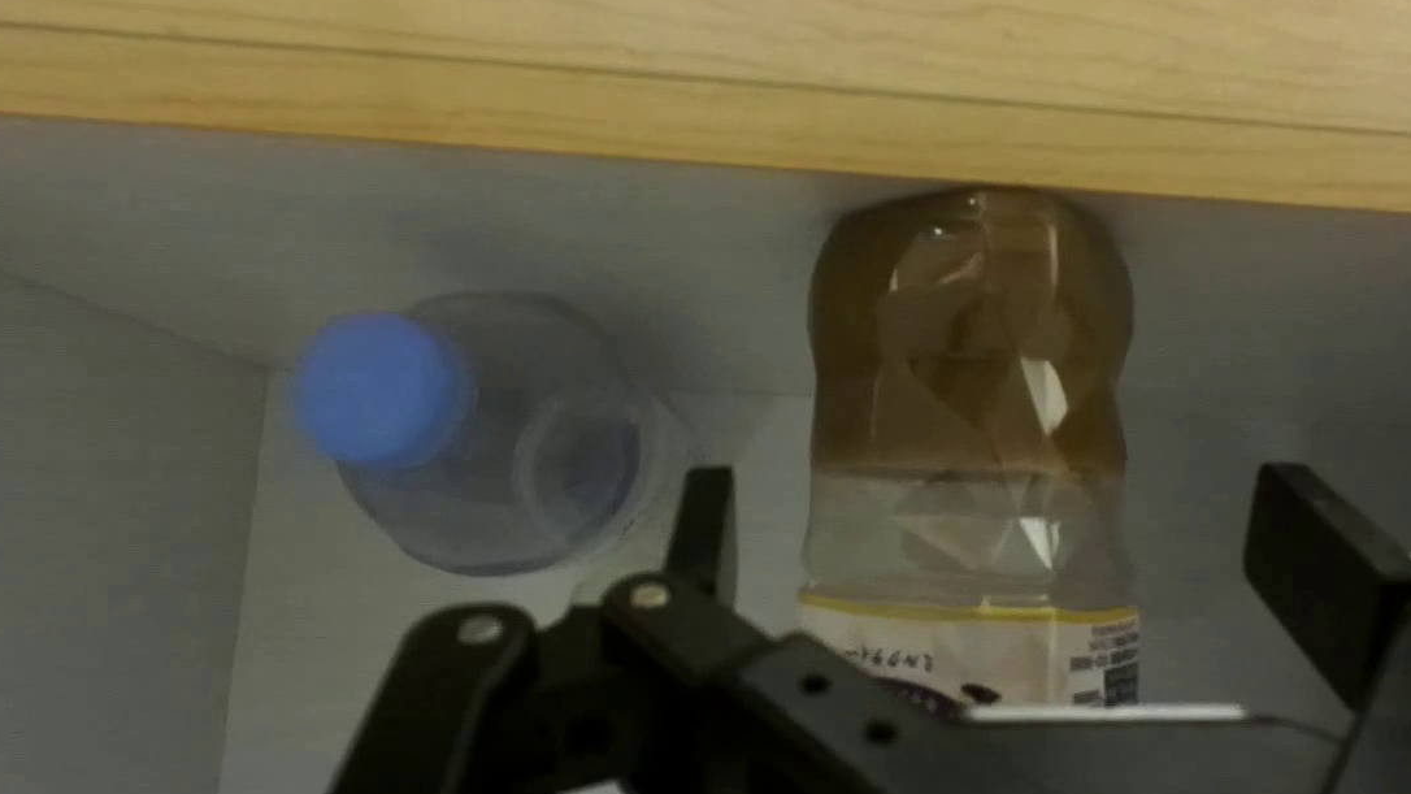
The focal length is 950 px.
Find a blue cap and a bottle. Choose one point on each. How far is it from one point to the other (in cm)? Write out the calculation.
Blue cap: pixel (383, 384), depth: about 18.2 cm
Bottle: pixel (967, 591), depth: about 17.0 cm
Difference across the image: about 11.6 cm
Depth difference = 18.2 - 17.0 = 1.2 cm
Distance = sqrt(difference across the image^2 + depth difference^2) = sqrt(11.6^2 + 1.2^2) = 11.7 cm
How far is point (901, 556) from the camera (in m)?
0.175
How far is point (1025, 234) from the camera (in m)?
0.181
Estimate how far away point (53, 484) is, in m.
0.290
